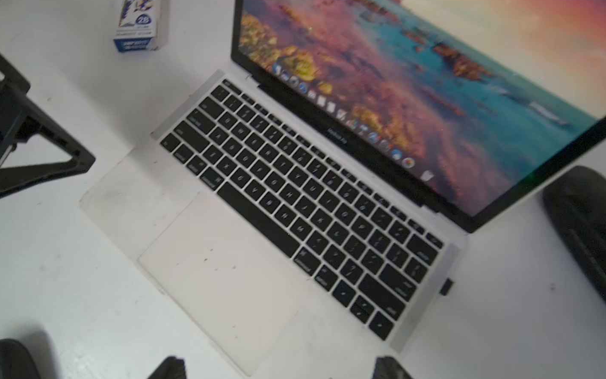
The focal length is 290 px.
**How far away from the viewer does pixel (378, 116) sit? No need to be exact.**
11 in

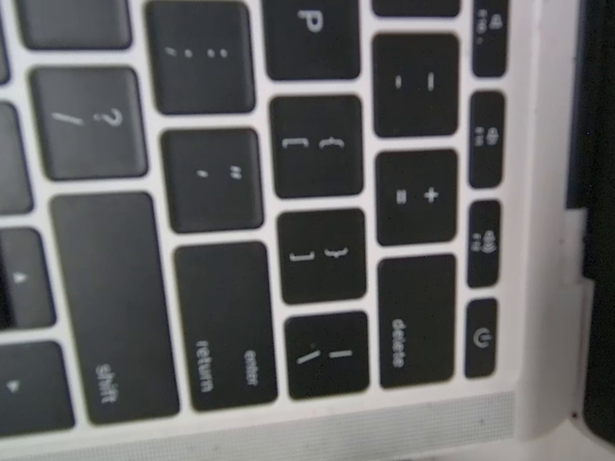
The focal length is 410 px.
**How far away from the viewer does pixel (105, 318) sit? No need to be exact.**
3 in

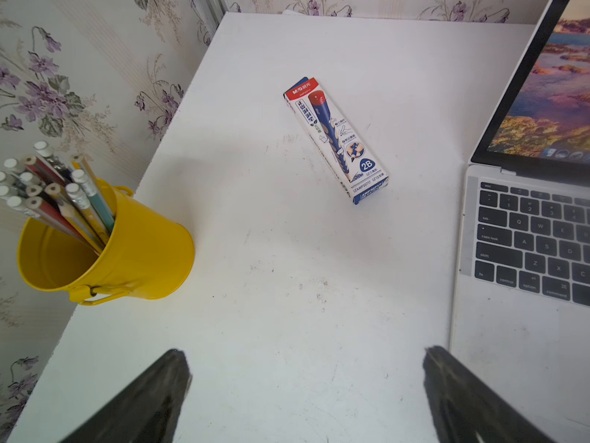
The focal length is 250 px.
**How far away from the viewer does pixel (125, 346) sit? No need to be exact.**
12 in

